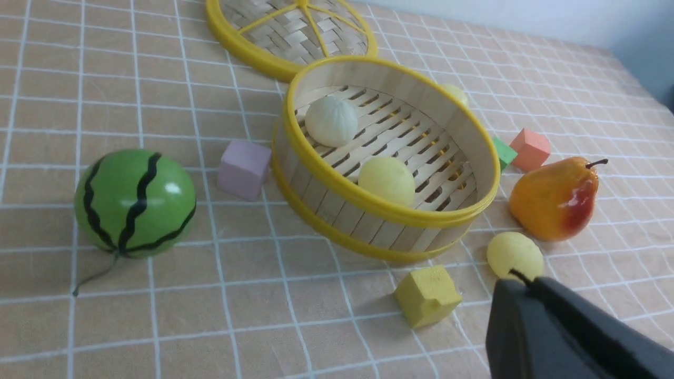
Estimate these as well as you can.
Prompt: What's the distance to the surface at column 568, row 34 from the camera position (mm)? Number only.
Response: 977

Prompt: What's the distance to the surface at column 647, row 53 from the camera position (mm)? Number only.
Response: 1079

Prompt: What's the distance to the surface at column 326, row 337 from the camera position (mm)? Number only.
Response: 350

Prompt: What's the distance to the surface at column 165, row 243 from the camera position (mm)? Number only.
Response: 320

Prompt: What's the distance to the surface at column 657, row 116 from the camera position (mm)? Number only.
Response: 906

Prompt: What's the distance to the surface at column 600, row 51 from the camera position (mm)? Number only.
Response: 1031

